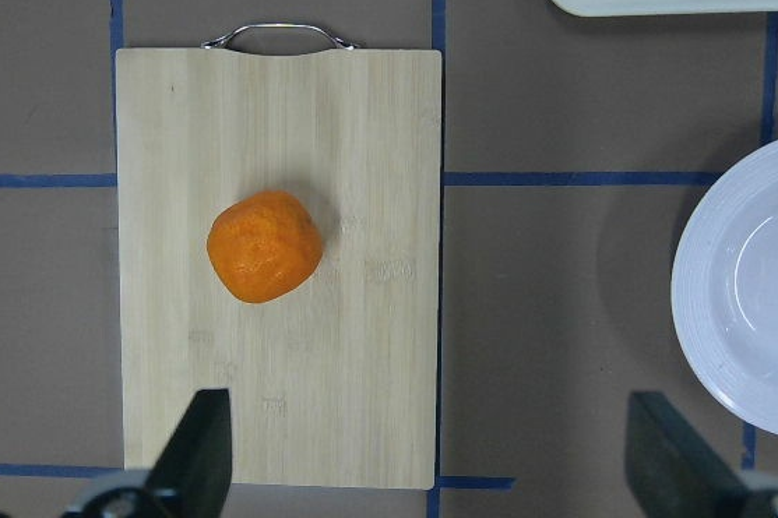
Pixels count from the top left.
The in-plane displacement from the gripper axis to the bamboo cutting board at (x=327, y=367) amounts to 47 millimeters left and 119 millimeters down.
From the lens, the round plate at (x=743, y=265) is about 473 millimeters away.
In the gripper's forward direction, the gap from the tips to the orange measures 259 millimeters.
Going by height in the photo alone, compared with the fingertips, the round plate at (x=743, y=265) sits higher.
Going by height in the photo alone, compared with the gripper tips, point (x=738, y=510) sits lower.
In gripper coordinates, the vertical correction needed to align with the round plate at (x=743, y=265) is 37 millimeters down.
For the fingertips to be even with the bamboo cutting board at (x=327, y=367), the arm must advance 323 millimeters.
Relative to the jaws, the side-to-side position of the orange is 82 millimeters left.
